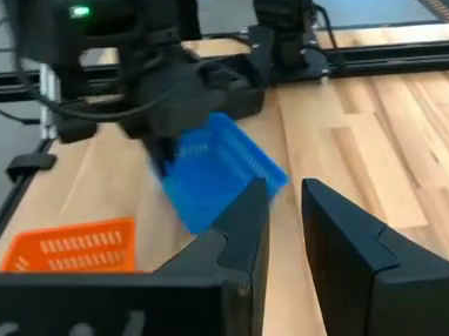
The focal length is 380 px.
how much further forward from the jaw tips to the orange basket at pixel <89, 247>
Along the gripper's pointing direction, the orange basket at pixel <89, 247> lies ahead of the fingertips by 20.8 centimetres.

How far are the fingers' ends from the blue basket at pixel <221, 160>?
The Euclidean distance from the gripper fingertips to the blue basket at pixel <221, 160> is 37.0 centimetres.

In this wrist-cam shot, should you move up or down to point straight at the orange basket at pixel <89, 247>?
In the wrist camera image, pointing straight at the orange basket at pixel <89, 247> requires the gripper to move down.

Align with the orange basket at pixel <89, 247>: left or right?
The lateral correction needed for the orange basket at pixel <89, 247> is to the left.

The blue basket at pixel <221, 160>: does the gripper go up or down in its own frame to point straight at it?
To aim directly at the blue basket at pixel <221, 160>, the end effector must shift, in its own frame, down.

